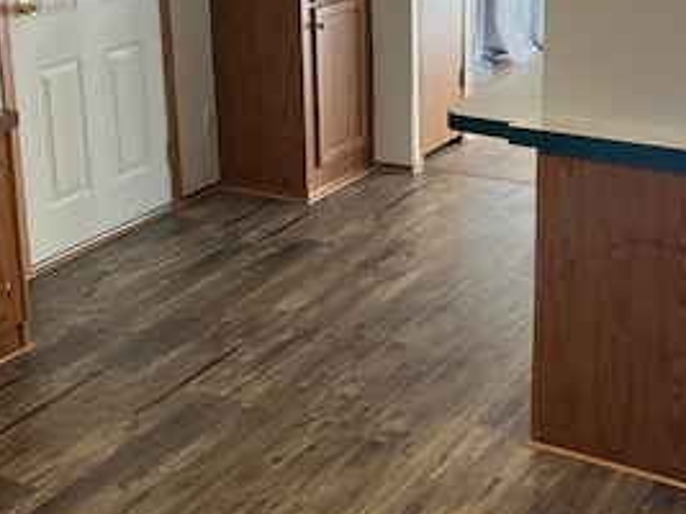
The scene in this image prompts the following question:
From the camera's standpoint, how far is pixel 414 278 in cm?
415

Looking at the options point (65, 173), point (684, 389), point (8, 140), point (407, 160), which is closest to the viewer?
point (684, 389)

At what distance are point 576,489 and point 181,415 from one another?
109cm

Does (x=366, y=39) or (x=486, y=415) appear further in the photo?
(x=366, y=39)

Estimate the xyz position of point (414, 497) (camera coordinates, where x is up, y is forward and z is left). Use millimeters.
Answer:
(-580, 2934, -176)

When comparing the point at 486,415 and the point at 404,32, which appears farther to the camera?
the point at 404,32

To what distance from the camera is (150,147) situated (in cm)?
471

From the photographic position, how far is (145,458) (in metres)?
3.12

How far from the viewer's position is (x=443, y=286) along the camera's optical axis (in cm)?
408

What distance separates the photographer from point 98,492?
298cm

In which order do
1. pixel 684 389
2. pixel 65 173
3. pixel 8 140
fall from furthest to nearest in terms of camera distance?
pixel 65 173 > pixel 8 140 > pixel 684 389

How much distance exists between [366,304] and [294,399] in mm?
668

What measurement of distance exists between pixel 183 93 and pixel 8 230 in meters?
1.47

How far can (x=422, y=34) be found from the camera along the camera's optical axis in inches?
199

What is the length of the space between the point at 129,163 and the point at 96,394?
4.66 feet

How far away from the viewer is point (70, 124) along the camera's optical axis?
170 inches

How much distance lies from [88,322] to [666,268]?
76.7 inches

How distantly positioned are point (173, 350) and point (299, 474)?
0.80 meters

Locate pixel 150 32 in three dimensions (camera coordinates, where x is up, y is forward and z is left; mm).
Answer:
(884, 4565, 757)

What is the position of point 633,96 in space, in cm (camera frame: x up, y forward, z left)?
(37, 268, -67)

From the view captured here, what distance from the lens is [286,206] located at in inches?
192

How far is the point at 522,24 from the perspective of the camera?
713 cm
